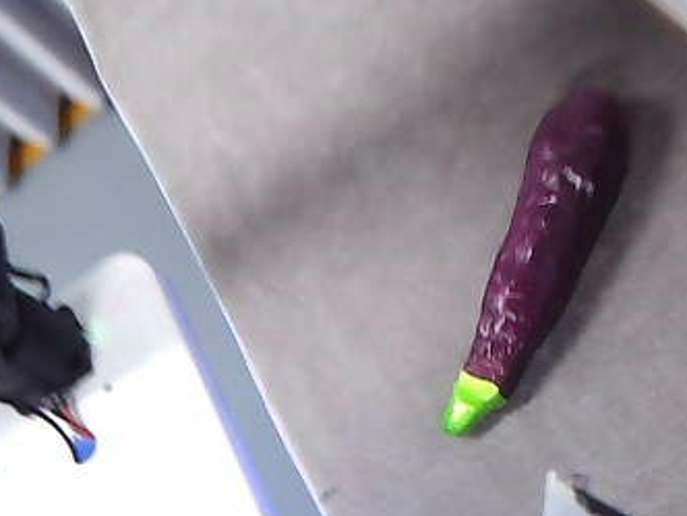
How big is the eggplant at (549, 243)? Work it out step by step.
True size ≈ 15.2 cm
Endpoints: (498, 407), (599, 89)
Apparent size = √((599 - 498)² + (407 - 89)²) = 334 px
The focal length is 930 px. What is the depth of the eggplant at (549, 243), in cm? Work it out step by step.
Distance from the camera = focal length · true size / apparent size = 930 · 15.2 / 334 = 42.3 cm
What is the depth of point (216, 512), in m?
0.48
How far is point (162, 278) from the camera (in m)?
0.56
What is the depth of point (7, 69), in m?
1.72
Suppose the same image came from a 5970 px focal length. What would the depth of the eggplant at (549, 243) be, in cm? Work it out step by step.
Distance from the camera = focal length · true size / apparent size = 5970 · 15.2 / 334 = 271.7 cm
